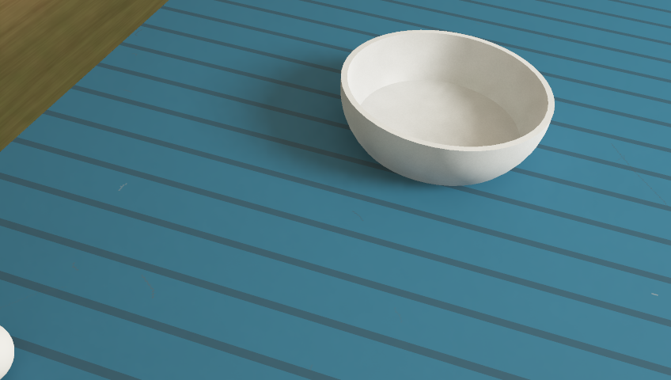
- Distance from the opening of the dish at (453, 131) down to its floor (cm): 3 centimeters
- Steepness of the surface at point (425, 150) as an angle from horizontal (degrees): 89 deg
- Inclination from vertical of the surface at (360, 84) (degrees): 22 deg
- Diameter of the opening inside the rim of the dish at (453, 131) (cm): 11 centimeters
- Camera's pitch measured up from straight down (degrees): 48 deg
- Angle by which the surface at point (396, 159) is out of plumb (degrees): 17 deg
